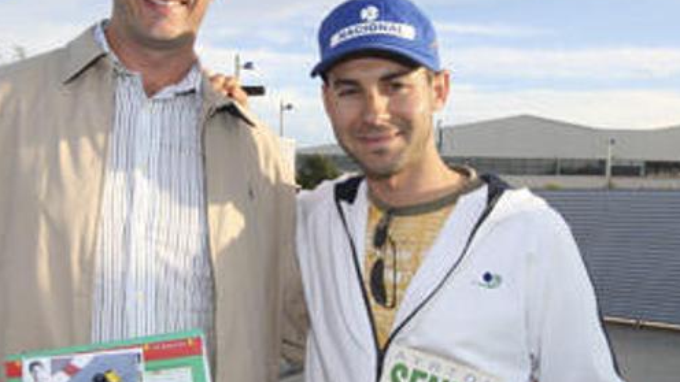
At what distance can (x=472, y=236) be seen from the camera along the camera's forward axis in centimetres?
216

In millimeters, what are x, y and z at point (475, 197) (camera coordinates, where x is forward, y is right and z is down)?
(2243, 327, 18)

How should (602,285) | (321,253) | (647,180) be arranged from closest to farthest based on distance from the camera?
(321,253) < (602,285) < (647,180)

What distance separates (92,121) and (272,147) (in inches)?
21.8

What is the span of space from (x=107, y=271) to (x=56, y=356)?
0.25 m

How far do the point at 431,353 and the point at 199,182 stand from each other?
2.27ft

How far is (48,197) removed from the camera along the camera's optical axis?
6.58ft

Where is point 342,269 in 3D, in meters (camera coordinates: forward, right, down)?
(2.29, 0.00, 0.20)

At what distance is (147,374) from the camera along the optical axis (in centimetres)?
191

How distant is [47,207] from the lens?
2002 millimetres

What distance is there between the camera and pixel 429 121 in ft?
7.72

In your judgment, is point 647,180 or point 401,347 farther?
point 647,180

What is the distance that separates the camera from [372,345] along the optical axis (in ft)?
7.18

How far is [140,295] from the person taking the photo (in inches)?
80.8

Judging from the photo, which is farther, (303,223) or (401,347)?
(303,223)

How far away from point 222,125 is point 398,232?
0.52m

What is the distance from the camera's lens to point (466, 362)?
210cm

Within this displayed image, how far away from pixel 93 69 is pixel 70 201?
1.20 feet

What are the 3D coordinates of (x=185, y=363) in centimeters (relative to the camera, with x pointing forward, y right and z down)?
(194, -34, 38)

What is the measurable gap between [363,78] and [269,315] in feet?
2.13

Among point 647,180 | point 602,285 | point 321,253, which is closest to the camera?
point 321,253

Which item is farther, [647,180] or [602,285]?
[647,180]

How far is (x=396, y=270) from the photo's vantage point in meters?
2.26
